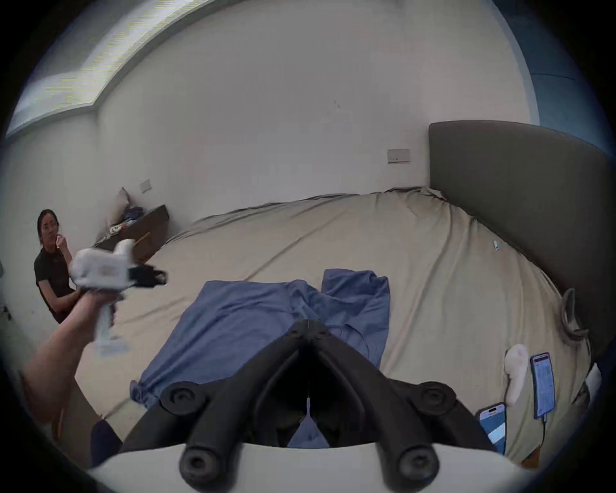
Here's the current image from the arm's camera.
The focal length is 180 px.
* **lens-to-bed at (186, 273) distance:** 68.8 centimetres
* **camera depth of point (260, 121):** 101.3 centimetres
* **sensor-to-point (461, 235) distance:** 57.2 centimetres
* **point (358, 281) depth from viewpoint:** 47.3 centimetres
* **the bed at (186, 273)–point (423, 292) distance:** 88.3 centimetres
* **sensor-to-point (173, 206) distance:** 136.5 centimetres
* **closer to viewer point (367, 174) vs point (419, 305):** point (419, 305)
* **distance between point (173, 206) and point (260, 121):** 109.5 centimetres
